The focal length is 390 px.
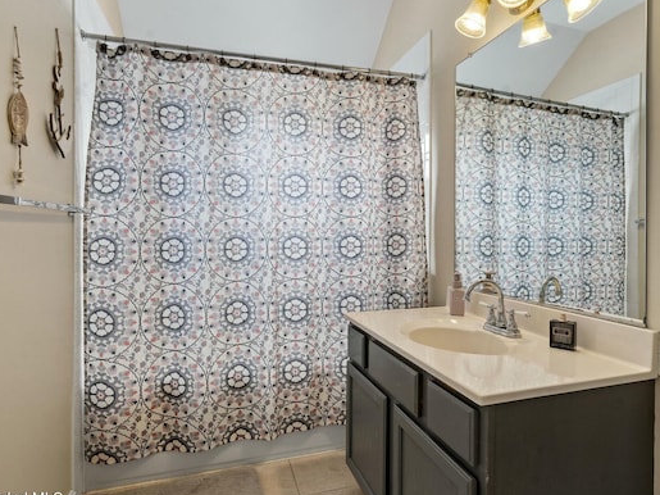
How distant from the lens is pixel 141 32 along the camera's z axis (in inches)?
96.0

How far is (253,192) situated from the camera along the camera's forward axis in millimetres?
1998

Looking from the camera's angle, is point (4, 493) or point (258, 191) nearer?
point (4, 493)

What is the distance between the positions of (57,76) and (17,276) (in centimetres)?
85

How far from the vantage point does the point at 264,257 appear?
2024mm

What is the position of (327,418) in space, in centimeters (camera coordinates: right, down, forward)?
(-1, 97, 217)

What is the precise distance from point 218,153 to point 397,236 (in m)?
1.05

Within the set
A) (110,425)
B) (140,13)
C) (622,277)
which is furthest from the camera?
(140,13)

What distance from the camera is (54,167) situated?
1.60 metres

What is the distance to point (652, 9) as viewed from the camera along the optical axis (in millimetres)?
1048

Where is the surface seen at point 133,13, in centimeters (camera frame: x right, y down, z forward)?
(-117, -140, 237)

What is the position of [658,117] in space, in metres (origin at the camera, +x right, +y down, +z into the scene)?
(0.91, -0.36, 1.04)

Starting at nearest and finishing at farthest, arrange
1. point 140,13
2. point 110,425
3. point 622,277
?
1. point 622,277
2. point 110,425
3. point 140,13

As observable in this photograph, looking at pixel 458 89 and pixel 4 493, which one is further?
pixel 458 89

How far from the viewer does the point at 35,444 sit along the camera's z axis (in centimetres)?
141

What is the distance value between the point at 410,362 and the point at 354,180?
114 cm

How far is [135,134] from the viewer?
1.86m

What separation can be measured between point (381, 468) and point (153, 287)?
4.27 feet

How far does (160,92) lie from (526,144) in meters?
1.69

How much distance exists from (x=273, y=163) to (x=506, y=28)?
4.01 feet

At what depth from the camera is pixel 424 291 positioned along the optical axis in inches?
87.0

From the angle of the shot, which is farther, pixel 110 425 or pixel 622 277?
pixel 110 425

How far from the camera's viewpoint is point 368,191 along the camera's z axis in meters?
2.14
